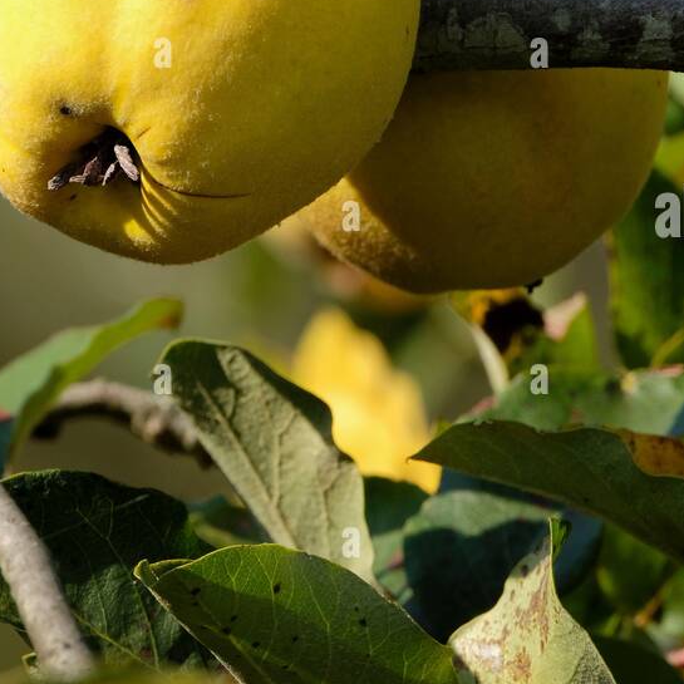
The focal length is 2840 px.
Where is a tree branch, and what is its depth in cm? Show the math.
Position in the image: (127, 416)
Edges: (55, 400), (197, 433)
Apparent size = √((197 − 55)² + (433 − 400)²) = 146 px
Physical size ≈ 3.3 cm
Depth = focal length × physical size / apparent size = 2840 × 3.3 / 146 = 64.2 cm
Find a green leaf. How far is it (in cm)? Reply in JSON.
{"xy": [644, 513], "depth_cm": 48.7}
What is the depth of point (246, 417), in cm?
53.0
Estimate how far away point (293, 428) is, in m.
0.530
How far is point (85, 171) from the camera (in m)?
0.440
